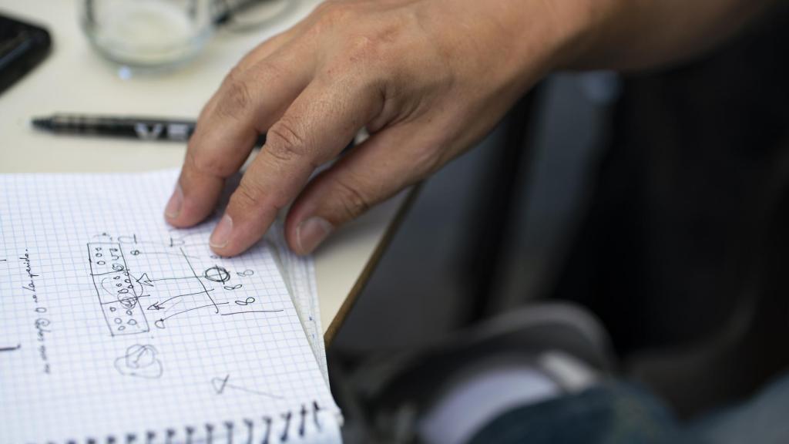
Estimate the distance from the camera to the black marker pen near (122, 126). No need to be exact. Approximately 58 cm
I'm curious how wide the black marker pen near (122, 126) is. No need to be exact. Approximately 1 cm
